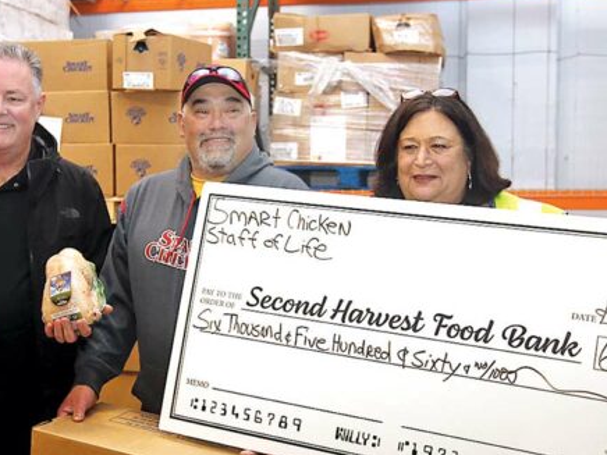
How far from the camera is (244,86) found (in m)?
2.13

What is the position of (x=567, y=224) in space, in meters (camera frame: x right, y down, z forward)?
(0.54, -0.01, 1.43)

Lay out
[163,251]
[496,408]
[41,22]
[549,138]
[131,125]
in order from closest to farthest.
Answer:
1. [496,408]
2. [163,251]
3. [131,125]
4. [41,22]
5. [549,138]

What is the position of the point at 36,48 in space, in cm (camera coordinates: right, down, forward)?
(-158, -106, 409)

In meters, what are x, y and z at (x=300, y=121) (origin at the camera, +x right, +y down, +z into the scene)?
(-0.02, -0.65, 4.29)

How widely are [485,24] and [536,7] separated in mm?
434

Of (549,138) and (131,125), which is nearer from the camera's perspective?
(131,125)

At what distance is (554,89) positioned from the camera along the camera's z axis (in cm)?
593

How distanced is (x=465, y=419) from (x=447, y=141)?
695 millimetres

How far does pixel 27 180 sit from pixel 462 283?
1.31m

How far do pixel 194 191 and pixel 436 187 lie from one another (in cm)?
73

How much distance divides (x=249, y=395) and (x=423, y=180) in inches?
26.7

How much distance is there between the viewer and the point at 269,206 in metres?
1.62

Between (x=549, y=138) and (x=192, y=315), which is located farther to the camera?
(x=549, y=138)

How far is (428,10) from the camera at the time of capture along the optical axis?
6.19 meters

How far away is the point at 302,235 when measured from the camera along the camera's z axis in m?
1.59

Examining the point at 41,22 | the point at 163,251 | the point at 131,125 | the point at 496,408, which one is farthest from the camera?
the point at 41,22

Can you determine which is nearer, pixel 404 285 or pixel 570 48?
pixel 404 285

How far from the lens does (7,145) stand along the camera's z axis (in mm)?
1992

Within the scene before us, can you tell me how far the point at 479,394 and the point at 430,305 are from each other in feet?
0.67

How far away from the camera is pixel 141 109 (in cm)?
394

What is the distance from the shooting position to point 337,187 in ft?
14.0

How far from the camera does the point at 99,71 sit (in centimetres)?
394
